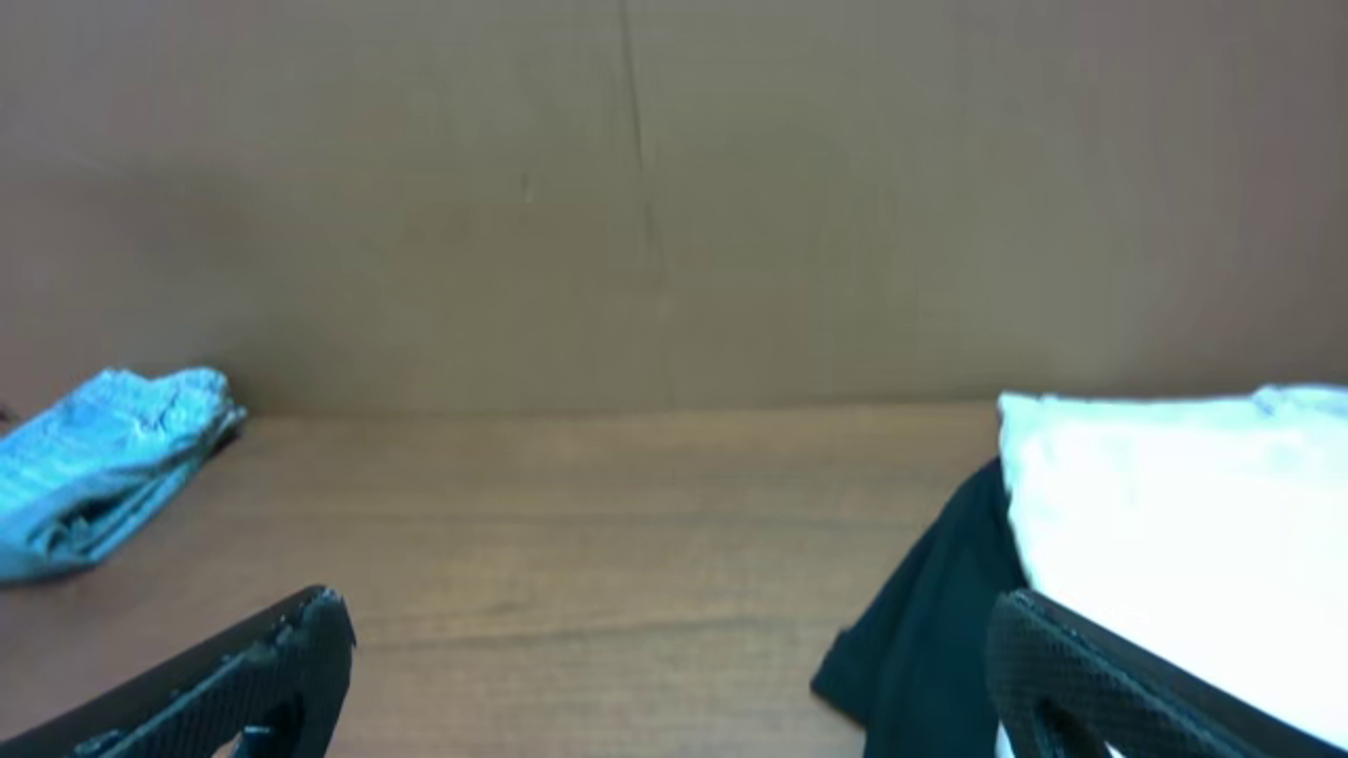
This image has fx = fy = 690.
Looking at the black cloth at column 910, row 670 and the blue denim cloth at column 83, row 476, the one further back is the blue denim cloth.
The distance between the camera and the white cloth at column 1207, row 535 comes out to 36.2 cm.
